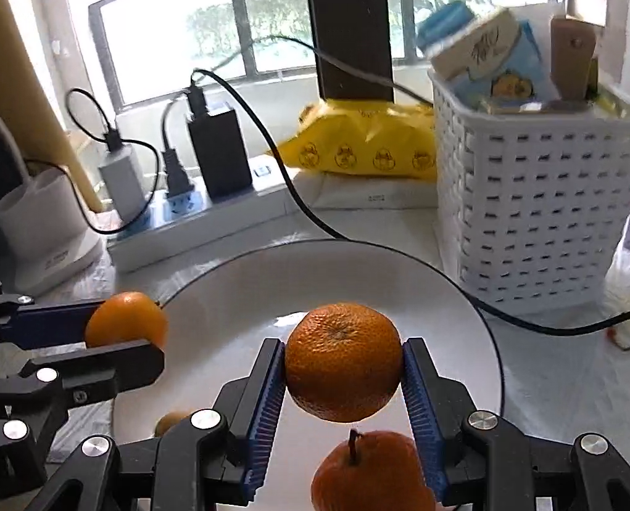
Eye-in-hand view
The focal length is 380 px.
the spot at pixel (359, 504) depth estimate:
10.0 centimetres
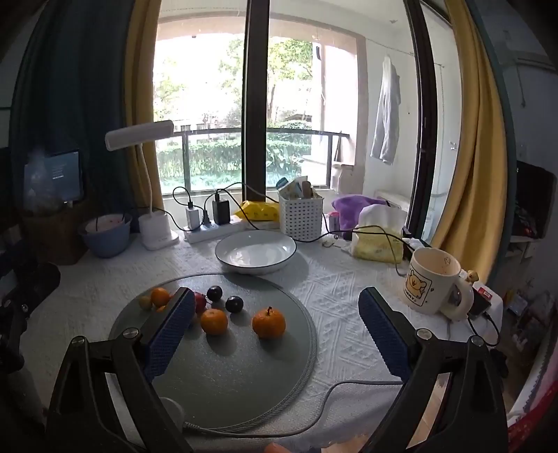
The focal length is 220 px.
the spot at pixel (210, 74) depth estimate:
124.4 centimetres
